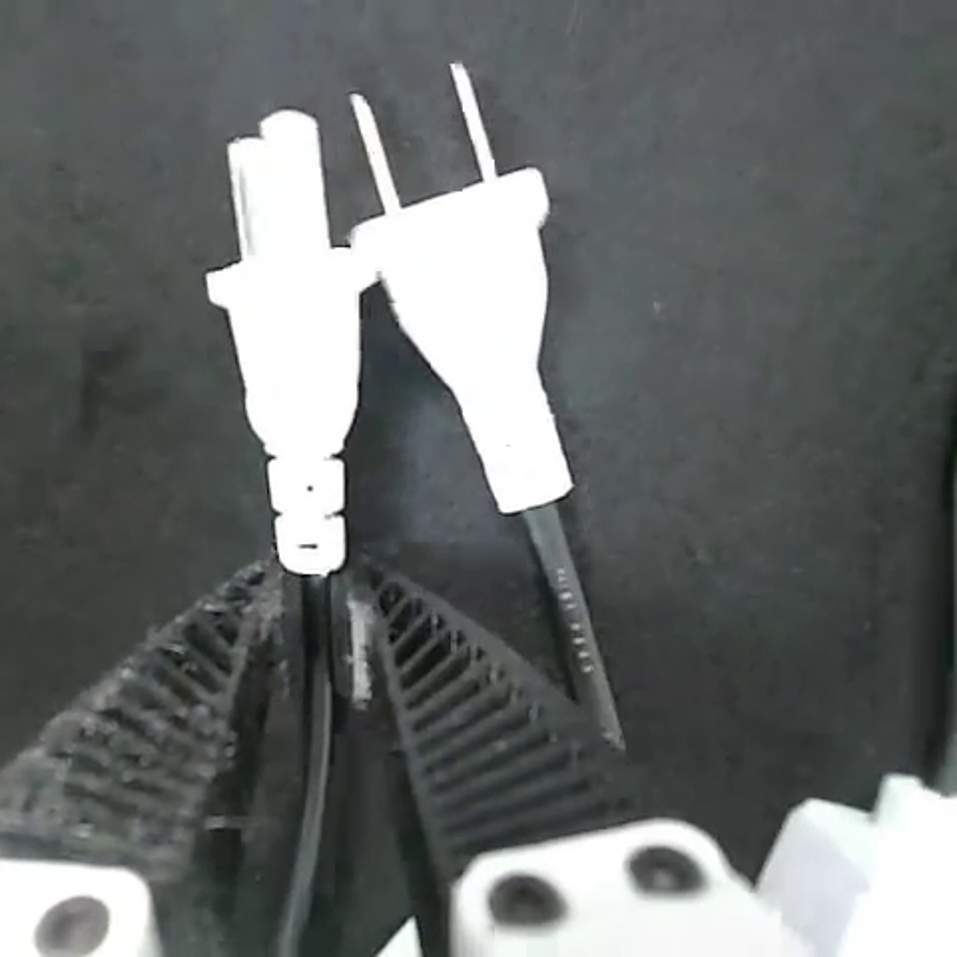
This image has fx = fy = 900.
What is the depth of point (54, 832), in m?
0.083
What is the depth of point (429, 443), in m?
0.126
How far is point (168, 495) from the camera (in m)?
0.128
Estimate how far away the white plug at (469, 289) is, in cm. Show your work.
Real size ≈ 2.1 cm
Opposite edges: (403, 327), (540, 250)
Size in pixels = √((540 - 403)² + (327 - 250)²) = 157 px
Depth = focal length × real size / size in pixels = 900 × 2.1 / 157 = 12.0 cm
